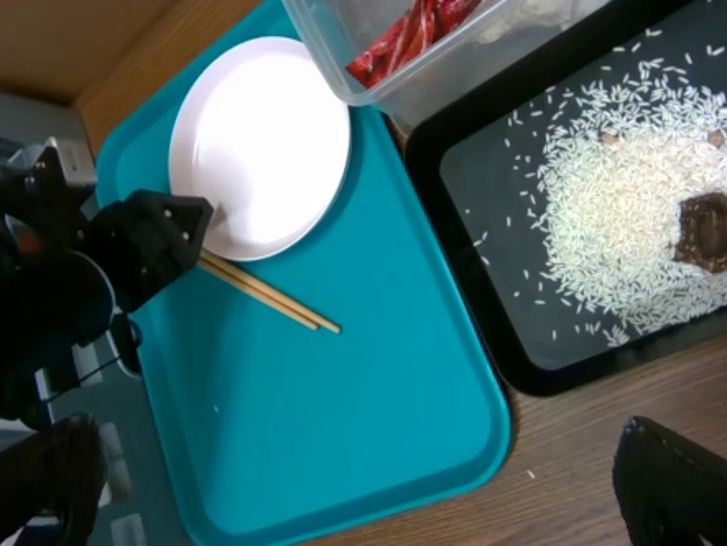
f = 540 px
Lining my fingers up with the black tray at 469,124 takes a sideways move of 7 centimeters right.
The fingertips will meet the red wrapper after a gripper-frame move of 5 centimeters right, 7 centimeters up and 28 centimeters forward.
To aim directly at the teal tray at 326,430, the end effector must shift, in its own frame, down.
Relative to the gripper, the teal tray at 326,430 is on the left.
